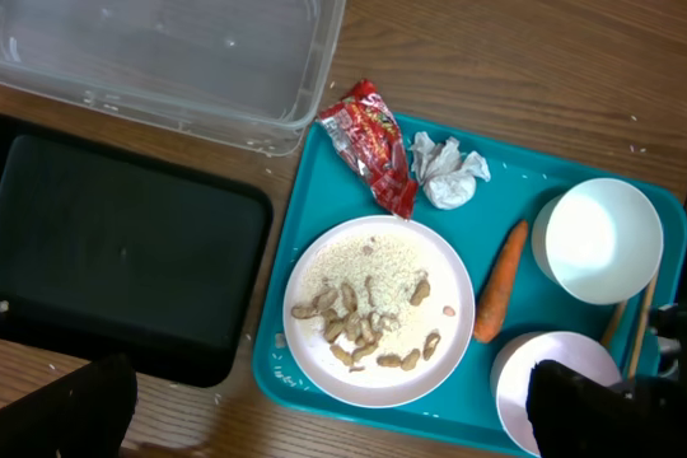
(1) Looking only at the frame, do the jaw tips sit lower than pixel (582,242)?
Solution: yes
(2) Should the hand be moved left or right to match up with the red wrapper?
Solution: right
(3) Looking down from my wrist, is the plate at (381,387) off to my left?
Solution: no
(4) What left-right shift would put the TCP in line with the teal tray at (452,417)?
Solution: right by 12 cm
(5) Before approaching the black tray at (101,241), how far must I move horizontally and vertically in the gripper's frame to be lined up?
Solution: left by 22 cm, down by 11 cm
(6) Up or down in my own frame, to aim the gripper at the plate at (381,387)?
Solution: down
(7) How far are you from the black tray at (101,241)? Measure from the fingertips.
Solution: 37 cm
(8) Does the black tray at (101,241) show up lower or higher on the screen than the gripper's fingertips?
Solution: higher
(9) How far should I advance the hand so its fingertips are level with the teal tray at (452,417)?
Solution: 23 cm
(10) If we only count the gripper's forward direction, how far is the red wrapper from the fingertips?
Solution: 32 cm
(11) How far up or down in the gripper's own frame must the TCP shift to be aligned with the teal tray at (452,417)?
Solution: down by 29 cm
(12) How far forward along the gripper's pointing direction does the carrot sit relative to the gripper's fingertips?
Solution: 26 cm
